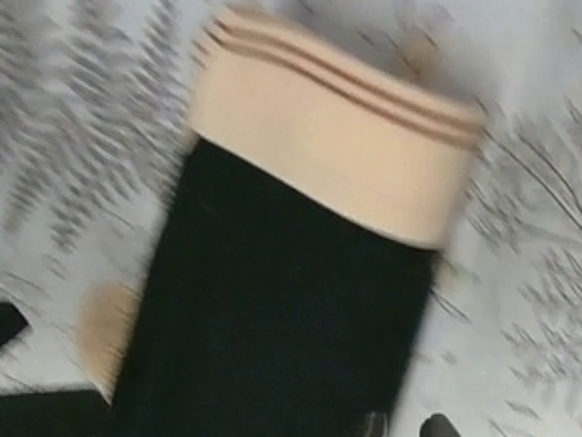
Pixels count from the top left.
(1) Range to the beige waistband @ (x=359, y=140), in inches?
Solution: 7.4 inches
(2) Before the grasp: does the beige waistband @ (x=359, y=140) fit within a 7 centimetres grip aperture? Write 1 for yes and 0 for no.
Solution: 1
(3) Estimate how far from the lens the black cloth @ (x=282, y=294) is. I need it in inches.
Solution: 8.9 inches
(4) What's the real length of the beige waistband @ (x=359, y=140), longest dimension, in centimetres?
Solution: 6.9 centimetres
